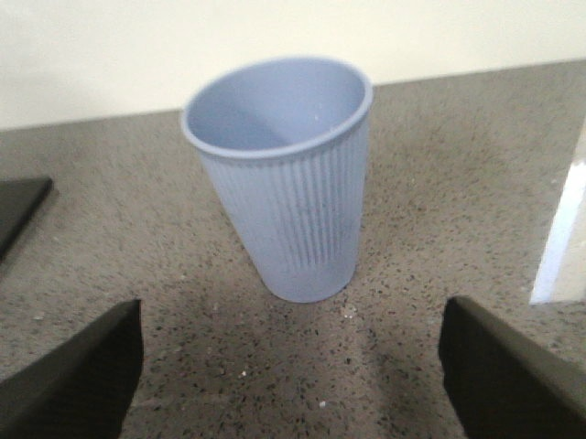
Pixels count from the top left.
From where the camera is, is the grey counter at (440, 183) the more distant one compared to the cup at (283, 183)? Yes or no?
=> yes
which one closer to camera, point (168, 350) or point (40, 203)?
=> point (168, 350)
Estimate how far the grey counter at (440, 183) lies from point (569, 279) in the physical scene. A rough figure will do.
=> 0.10 metres
What distance separates point (27, 245) from the camera? A rough figure will do.
=> 0.32 metres
Please determine how far apart point (258, 19) and the cup at (283, 183) are. A rough figure will do.
=> 0.26 metres
How far is it from point (396, 185) over to point (27, 245)? A rough figure will do.
=> 0.26 metres
